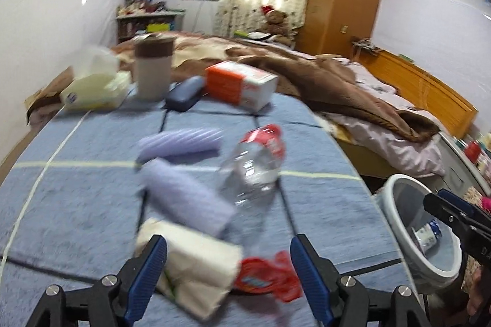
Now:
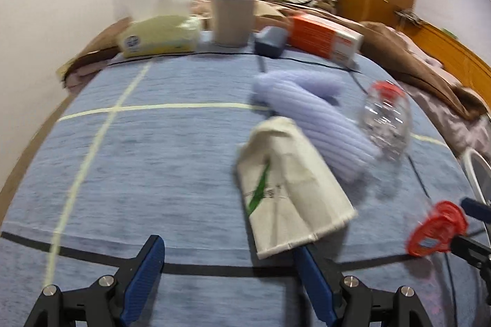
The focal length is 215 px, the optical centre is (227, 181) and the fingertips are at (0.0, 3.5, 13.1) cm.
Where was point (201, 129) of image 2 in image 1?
[96, 184]
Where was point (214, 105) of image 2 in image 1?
[110, 164]
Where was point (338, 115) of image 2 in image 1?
[188, 185]
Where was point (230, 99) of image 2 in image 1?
[122, 159]
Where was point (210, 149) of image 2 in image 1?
[97, 199]
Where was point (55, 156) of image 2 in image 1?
[8, 196]
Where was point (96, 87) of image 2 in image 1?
[41, 140]
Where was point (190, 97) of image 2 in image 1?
[97, 156]
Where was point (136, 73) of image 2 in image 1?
[69, 131]
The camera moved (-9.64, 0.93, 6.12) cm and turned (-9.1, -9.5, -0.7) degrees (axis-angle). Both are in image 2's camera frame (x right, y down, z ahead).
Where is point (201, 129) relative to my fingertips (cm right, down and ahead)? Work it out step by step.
Match in image 1: (96, 184)
Lens distortion: too large to triangulate
Depth by eye: about 18.1 cm
Right of the camera: about -2.3 cm
Down from the camera: about -4.5 cm
From the fingertips = (right, down, depth) - fingertips = (-2.3, -4.5, 18.1) - (0.0, 3.5, 13.1) = (-2.3, -8.0, 5.0) cm
Between the fingers? no
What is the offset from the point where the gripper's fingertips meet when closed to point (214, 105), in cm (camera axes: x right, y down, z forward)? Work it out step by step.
Match in image 1: (110, 164)
Lens distortion: too large to triangulate
Depth by eye: about 20.2 cm
Right of the camera: about -1.3 cm
Down from the camera: about -7.5 cm
From the fingertips = (right, down, depth) - fingertips = (-1.3, -7.5, 20.2) - (0.0, 3.5, 13.1) = (-1.3, -11.0, 7.1) cm
Between the fingers? no
